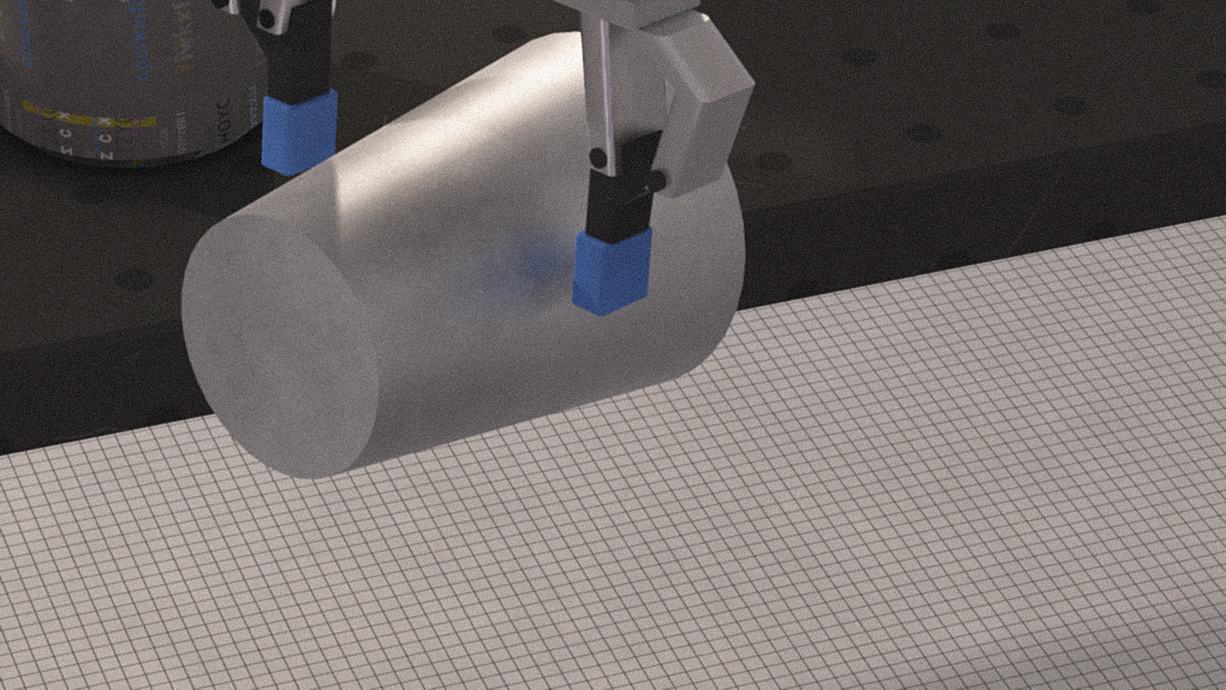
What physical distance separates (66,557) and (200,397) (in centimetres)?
142.9

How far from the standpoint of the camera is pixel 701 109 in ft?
2.747

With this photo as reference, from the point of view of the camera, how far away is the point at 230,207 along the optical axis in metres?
1.066

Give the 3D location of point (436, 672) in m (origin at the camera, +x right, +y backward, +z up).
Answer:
(-0.099, -2.359, -0.184)

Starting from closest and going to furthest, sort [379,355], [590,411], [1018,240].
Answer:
[379,355]
[1018,240]
[590,411]

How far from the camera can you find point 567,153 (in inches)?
35.37

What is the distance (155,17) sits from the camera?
1.052m

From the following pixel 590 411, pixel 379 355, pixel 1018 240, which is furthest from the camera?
pixel 590 411

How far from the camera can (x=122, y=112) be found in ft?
3.495

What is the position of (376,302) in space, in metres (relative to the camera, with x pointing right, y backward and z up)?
(-0.048, -0.859, 0.009)

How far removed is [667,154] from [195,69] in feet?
0.817

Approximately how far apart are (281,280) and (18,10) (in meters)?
0.217

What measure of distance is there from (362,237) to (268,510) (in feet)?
5.354

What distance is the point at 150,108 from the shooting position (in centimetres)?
106.6

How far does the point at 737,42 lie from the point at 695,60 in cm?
30.1

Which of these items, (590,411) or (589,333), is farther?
(590,411)

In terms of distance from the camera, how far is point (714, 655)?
237.4 cm

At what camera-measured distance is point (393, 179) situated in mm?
880

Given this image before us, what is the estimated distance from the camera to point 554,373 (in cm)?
89.8

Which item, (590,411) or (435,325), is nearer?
(435,325)

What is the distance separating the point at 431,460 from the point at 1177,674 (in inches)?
18.58

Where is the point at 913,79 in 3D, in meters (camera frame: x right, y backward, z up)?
(0.080, -1.124, 0.071)
